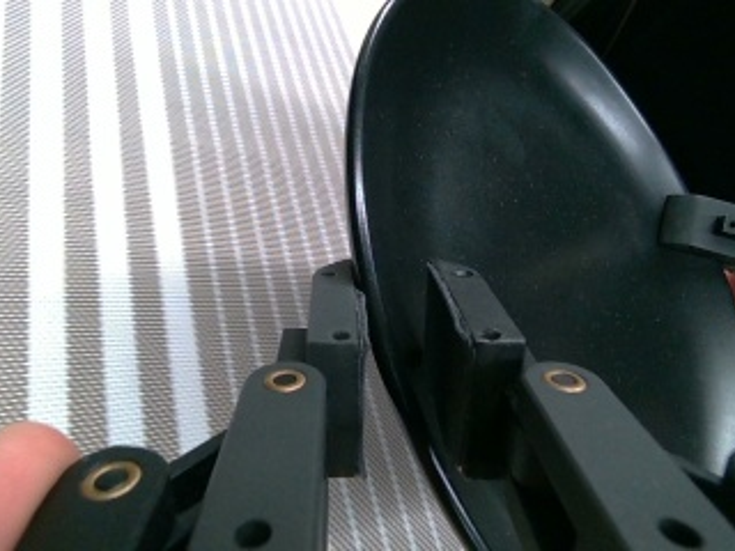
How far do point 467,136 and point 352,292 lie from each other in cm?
10.8

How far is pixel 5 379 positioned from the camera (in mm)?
151

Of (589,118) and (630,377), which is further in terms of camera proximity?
(589,118)

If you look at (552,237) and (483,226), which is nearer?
(483,226)

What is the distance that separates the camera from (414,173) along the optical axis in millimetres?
154

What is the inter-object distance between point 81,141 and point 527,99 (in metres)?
0.188

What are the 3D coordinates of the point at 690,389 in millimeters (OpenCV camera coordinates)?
(126, 45, 199)

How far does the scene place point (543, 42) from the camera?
20.7 centimetres

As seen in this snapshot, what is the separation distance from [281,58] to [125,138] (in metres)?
0.136

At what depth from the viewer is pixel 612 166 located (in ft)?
0.737

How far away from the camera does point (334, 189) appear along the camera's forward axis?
0.929ft

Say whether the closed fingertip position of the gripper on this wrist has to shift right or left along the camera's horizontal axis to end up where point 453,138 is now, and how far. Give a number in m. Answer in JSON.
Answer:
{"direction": "right", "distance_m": 0.024}

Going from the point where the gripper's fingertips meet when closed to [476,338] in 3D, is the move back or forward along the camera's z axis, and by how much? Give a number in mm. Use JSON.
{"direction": "back", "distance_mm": 37}

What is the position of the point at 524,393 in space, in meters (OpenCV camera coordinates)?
(0.022, 0.017, 0.070)

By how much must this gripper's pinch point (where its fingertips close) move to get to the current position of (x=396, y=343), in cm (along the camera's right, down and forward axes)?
(-0.1, 0.7, -1.7)

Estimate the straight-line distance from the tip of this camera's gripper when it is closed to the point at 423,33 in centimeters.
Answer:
10.5

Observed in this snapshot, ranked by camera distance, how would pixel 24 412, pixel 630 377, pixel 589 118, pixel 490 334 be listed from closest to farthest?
pixel 490 334, pixel 24 412, pixel 630 377, pixel 589 118

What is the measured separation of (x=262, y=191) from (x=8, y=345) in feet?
0.435

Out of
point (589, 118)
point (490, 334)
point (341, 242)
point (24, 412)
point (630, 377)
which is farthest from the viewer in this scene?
point (341, 242)

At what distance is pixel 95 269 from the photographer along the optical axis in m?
0.184

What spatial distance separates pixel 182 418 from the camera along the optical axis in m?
0.176

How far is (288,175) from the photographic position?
0.268 m

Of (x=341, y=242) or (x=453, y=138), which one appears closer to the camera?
(x=453, y=138)

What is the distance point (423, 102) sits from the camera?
0.546ft

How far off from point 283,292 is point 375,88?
117 millimetres

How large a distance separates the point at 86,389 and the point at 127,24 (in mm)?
197

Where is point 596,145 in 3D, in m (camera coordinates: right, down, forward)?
(0.100, -0.057, 0.222)
